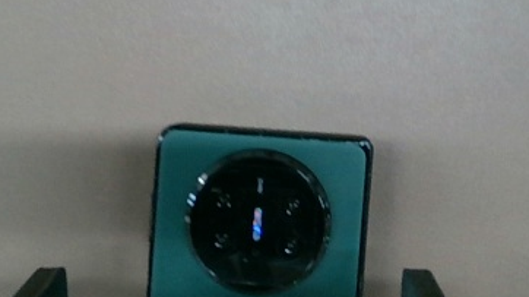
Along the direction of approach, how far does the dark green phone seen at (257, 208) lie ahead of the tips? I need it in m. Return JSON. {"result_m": 0.019}
